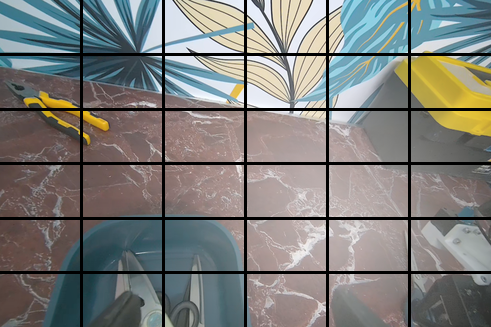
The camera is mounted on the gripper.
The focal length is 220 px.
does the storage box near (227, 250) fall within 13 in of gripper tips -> Yep.
